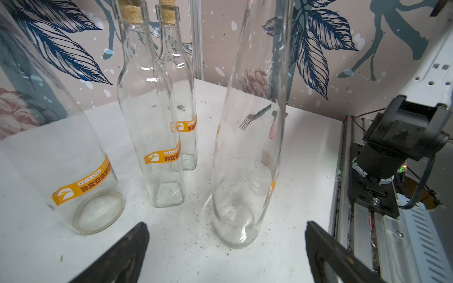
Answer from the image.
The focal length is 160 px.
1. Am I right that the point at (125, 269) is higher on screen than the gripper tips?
No.
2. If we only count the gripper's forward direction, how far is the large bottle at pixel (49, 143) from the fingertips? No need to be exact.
Approx. 0.07 meters.
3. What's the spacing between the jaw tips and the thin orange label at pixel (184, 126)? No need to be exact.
Approx. 0.21 meters.
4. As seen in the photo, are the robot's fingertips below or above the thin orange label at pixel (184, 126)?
Below.
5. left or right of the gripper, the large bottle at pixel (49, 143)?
Left.
